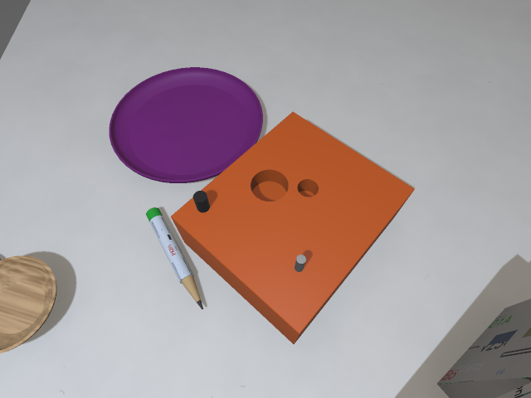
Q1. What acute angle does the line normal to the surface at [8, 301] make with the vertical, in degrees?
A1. 0

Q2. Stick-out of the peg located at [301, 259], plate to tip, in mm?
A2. 20

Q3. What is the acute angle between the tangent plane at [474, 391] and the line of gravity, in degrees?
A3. 0

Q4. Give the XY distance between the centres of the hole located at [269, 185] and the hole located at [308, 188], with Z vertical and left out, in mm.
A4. 35

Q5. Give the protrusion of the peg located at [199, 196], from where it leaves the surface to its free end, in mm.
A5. 18

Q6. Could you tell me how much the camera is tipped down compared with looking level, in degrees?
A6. 60

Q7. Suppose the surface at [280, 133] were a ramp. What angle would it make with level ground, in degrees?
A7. 0

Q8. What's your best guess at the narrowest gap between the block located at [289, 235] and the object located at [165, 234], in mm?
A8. 6

